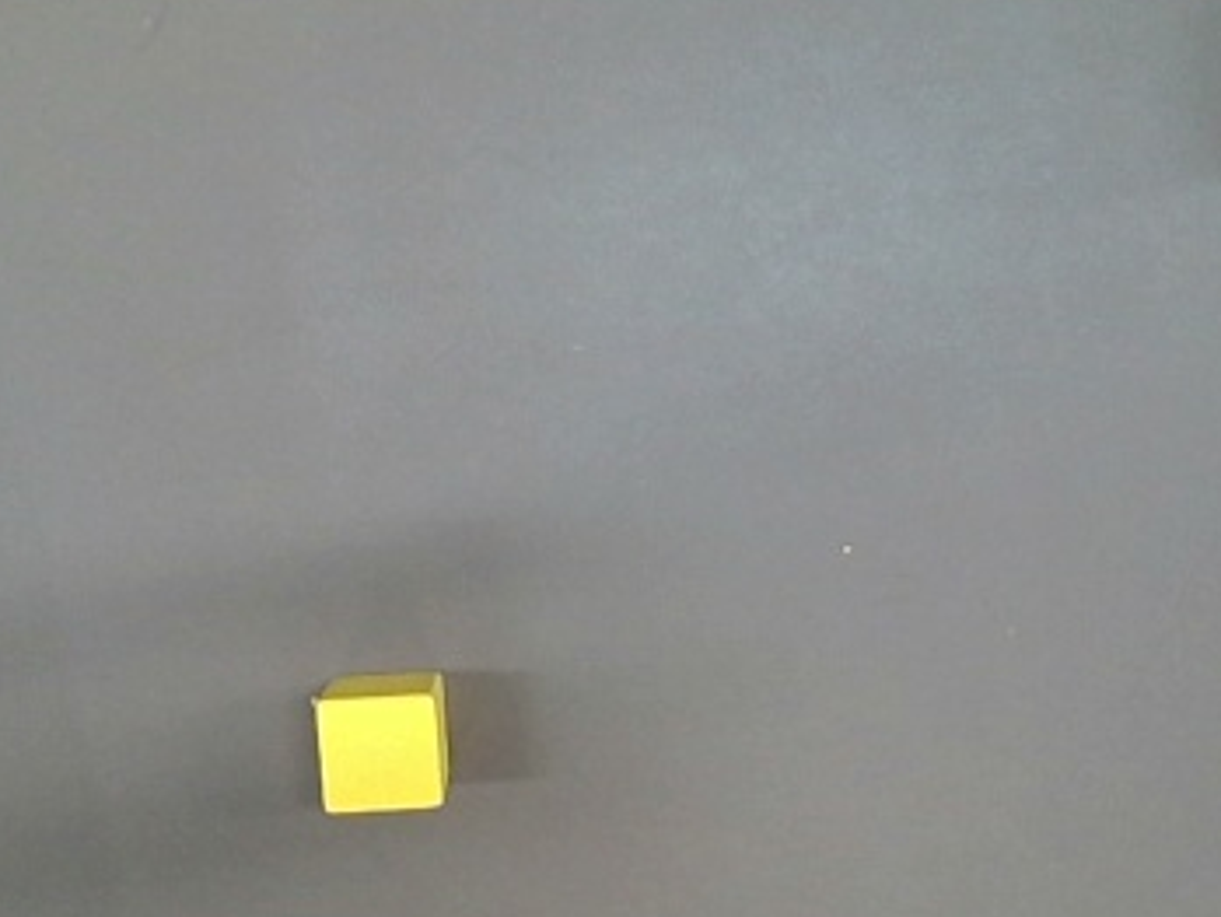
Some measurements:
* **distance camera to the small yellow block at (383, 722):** 560 mm
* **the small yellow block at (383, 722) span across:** 53 mm
